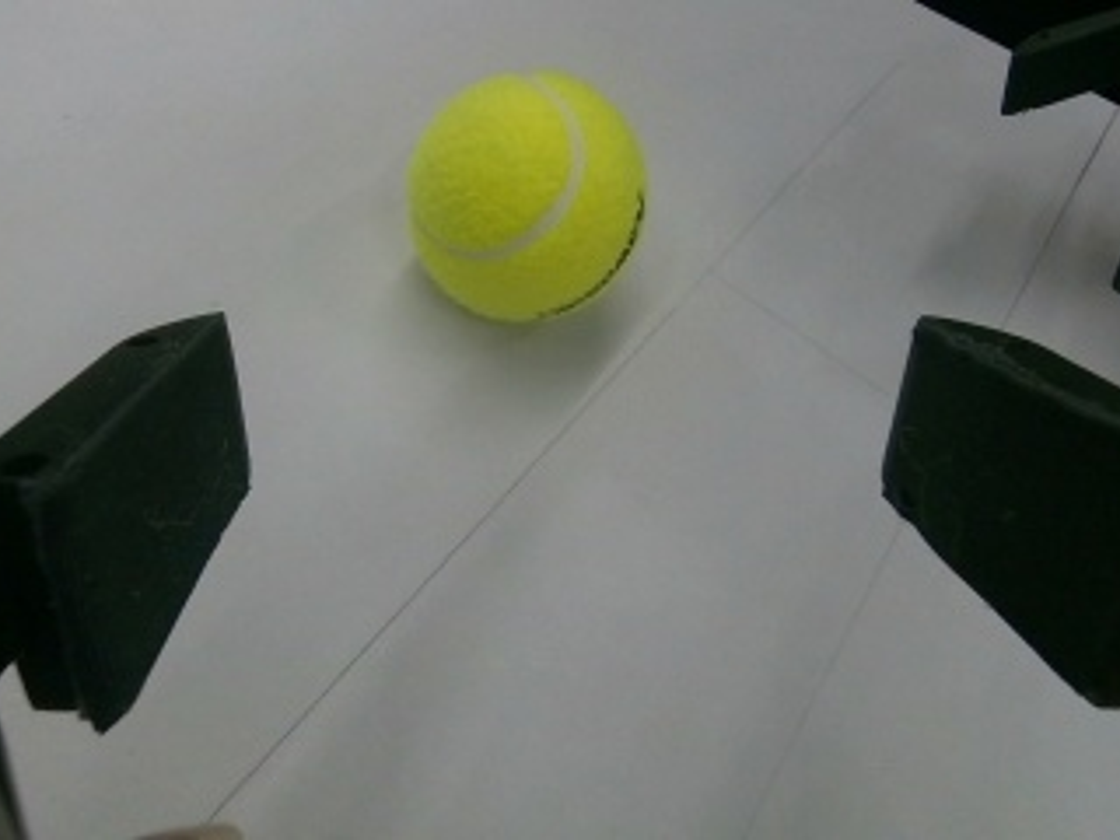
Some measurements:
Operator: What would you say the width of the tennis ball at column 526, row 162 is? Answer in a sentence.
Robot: The width of the tennis ball at column 526, row 162 is 6.0 centimetres.
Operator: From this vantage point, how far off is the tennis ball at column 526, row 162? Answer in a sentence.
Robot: By my estimate, the tennis ball at column 526, row 162 is 18.1 centimetres from the camera.
